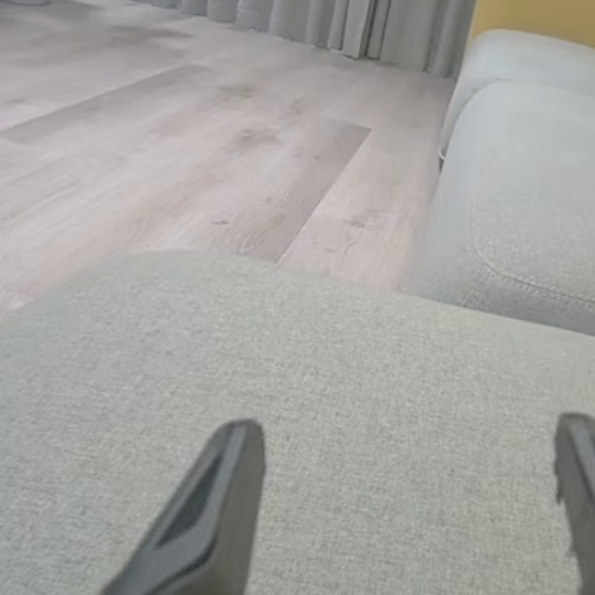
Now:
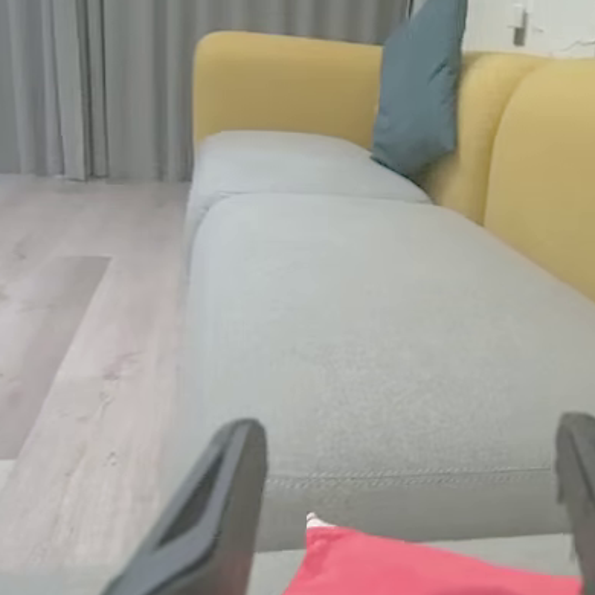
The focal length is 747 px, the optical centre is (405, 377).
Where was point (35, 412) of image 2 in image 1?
[293, 235]
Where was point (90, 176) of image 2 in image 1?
[363, 56]
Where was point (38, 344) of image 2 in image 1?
[302, 183]
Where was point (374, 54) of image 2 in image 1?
out of view
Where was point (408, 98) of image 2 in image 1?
out of view
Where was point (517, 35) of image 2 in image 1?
out of view
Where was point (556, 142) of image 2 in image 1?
out of view
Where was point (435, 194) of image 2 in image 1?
out of view
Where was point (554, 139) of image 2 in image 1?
out of view
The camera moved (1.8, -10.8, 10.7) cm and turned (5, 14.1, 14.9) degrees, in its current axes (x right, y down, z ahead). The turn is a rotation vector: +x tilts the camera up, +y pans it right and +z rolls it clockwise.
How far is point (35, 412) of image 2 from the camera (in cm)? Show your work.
Same point in image 1: (293, 235)
Lens distortion: small
With the camera's turn undone = (293, 235) rotated by (-5, -14.1, -14.9) degrees = (71, 353)
Parallax in y = 353 - 412 = -59 px
Pixels from centre = 353 - 377 = -24 px
Depth = (focal length × move down - pixels from centre × move ahead) / parallax = (747 × (-10.8) - (-24) × 10.7) / (-59) = (-8067.6 - (-256.8)) / (-59) = -7810.8 / (-59) = 132.4 cm
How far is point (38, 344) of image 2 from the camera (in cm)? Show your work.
Same point in image 1: (302, 183)
Lens distortion: small
With the camera's turn undone = (302, 183) rotated by (-5, -14.1, -14.9) degrees = (67, 298)
Parallax in y = 298 - 344 = -46 px
Pixels from centre = 298 - 377 = -79 px
Depth = (focal length × move down - pixels from centre × move ahead) / parallax = (747 × (-10.8) - (-79) × 10.7) / (-46) = (-8067.6 - (-845.3)) / (-46) = -7222.3 / (-46) = 157.0 cm
